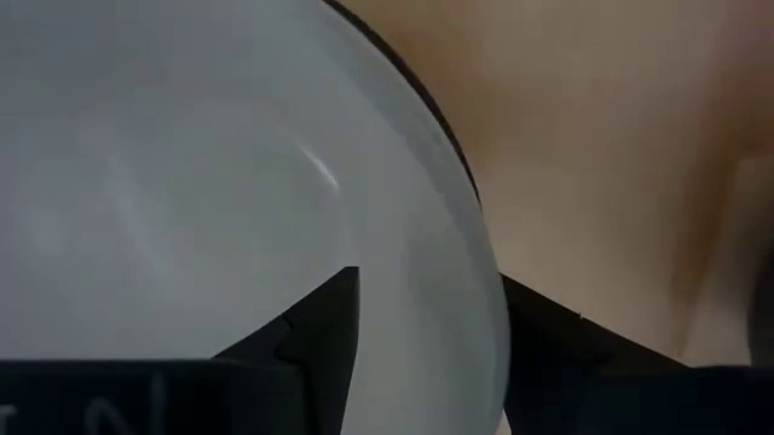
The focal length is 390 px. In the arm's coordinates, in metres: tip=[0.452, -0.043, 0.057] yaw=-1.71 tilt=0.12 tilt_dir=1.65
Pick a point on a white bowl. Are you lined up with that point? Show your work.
White bowl: at (182, 181)
Spot straight below the gripper: (430, 215)
Error right in the image ≈ -0.106 m
Error up in the image ≈ 0.013 m
Image right, in the arm's axes = (cos(yaw), sin(yaw)) = (cos(-1.71), sin(-1.71)) = (-0.139, -0.990)
Image up, in the arm's axes = (-sin(yaw), cos(yaw)) = (0.990, -0.139)
Move = error right · image right + error up · image up = -0.106 · (-0.139, -0.990) + 0.013 · (0.990, -0.139) = (0.028, 0.103) m
Target = tip + move = (0.452, -0.043) + (0.028, 0.103) = (0.480, 0.060) m
Length of the move = √(0.028² + 0.103²) = 0.107 m
Lined up (within 0.02 m)? 0.107 ≥ 0.02, so no
